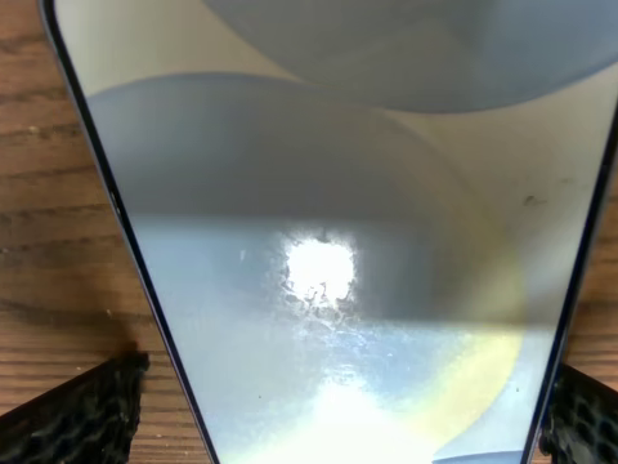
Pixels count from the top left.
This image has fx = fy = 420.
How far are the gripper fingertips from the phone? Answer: 55 mm.
